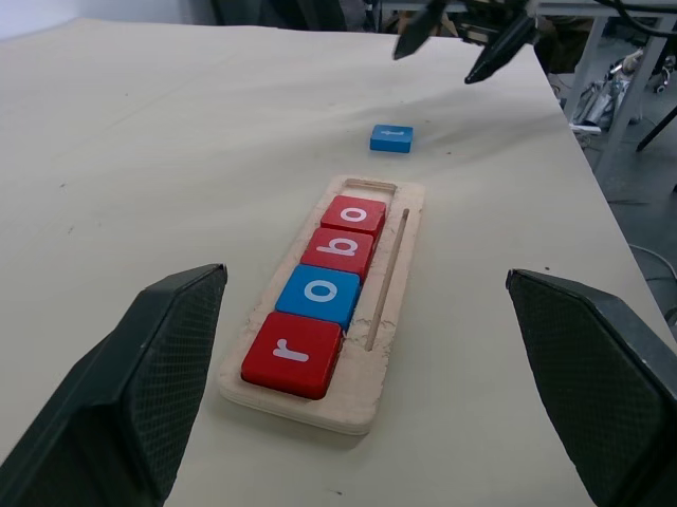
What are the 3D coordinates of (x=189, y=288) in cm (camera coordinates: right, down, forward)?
(-2.8, 0.6, 7.9)

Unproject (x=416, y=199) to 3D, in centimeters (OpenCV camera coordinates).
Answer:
(5.0, -3.7, 26.8)

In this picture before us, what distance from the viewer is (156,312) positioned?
0.228ft

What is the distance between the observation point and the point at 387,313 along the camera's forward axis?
18.6 cm

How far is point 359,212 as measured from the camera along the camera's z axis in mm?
239

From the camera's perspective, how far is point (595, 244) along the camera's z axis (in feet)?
0.781

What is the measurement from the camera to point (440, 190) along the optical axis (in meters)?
0.289

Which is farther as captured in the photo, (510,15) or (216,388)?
(510,15)

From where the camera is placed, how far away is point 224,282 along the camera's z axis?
10.2 centimetres

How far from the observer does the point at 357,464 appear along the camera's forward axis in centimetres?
13.8

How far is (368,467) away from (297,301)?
0.072 m

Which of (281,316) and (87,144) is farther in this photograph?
(87,144)

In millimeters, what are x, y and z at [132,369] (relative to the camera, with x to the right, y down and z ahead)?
(-30, 16, 60)

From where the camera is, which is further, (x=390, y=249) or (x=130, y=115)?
(x=130, y=115)

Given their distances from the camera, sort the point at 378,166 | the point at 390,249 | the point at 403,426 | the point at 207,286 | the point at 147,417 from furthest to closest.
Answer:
the point at 378,166
the point at 390,249
the point at 403,426
the point at 207,286
the point at 147,417

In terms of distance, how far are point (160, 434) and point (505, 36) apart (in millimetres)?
365

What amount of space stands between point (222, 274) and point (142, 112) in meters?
0.381

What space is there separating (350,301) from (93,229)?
0.169 m

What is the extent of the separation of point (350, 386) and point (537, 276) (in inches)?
3.43

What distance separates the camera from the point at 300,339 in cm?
16.5

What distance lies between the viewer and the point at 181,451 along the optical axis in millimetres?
76

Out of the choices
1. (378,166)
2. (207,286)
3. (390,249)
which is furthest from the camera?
(378,166)

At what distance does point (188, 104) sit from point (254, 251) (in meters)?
0.266
